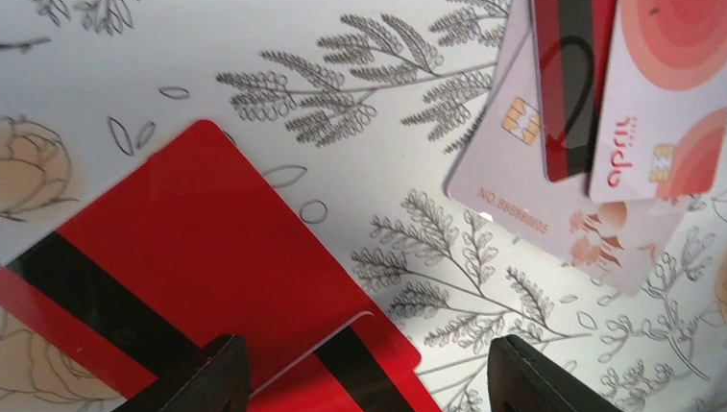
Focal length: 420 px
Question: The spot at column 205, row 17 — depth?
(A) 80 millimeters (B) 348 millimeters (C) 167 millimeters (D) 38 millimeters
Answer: A

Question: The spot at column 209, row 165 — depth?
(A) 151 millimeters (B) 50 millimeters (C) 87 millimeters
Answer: C

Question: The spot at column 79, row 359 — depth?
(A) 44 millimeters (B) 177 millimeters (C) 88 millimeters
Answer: C

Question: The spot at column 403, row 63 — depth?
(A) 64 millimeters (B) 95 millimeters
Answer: B

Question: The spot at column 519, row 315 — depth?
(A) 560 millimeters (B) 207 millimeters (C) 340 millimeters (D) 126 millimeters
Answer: D

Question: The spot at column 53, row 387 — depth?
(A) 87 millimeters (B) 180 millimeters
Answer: A

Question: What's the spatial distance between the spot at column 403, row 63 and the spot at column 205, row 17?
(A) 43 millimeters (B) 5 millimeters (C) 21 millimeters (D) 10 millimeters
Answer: A

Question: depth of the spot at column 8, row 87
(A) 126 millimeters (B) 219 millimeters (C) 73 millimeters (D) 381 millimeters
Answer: C

